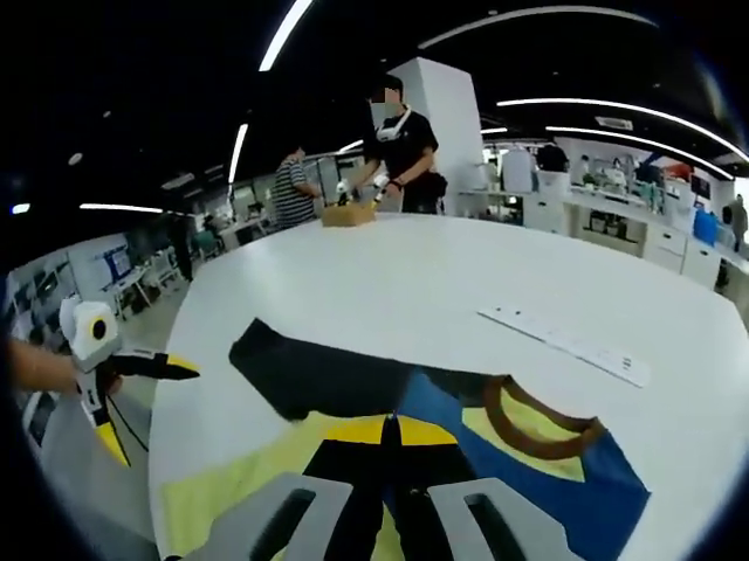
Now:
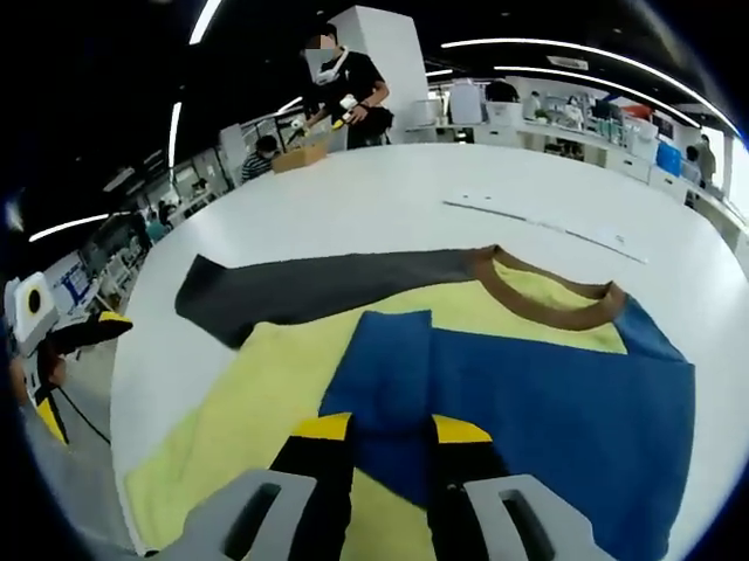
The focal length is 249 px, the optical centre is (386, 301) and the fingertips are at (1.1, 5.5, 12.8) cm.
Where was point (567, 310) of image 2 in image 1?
[546, 442]
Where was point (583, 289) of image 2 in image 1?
[570, 422]
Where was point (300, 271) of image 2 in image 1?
[344, 362]
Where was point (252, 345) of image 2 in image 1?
[304, 426]
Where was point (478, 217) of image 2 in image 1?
[504, 335]
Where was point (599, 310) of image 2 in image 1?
[578, 443]
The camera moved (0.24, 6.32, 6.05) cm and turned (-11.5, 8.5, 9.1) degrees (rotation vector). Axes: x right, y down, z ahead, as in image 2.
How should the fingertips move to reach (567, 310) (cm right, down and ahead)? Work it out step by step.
Same point in image 1: (546, 442)
Lens distortion: too large to triangulate
Depth by eye ~ 14.6 cm
Right of the camera ~ 13.1 cm
Down from the camera ~ 0.6 cm
Offset = (right, down, depth) - fingertips = (13.1, 0.6, 14.6) - (1.1, 5.5, 12.8) = (12.0, -4.9, 1.8) cm
Between the fingers? no
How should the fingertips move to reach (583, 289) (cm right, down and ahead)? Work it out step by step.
Same point in image 1: (570, 422)
Lens distortion: too large to triangulate
Depth by eye ~ 15.6 cm
Right of the camera ~ 16.0 cm
Down from the camera ~ -1.0 cm
Offset = (right, down, depth) - fingertips = (16.0, -1.0, 15.6) - (1.1, 5.5, 12.8) = (14.9, -6.5, 2.8) cm
Between the fingers? no
